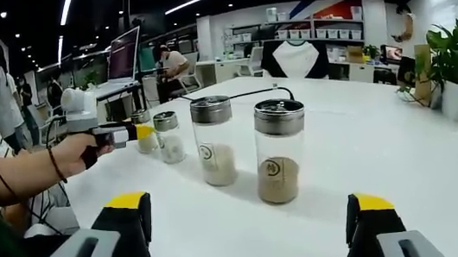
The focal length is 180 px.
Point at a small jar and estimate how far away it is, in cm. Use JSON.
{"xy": [278, 116], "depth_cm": 16.9}
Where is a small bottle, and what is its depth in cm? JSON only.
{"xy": [211, 110], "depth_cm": 21.3}
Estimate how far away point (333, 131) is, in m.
0.382
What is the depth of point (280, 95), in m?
0.716
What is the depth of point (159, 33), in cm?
174.9
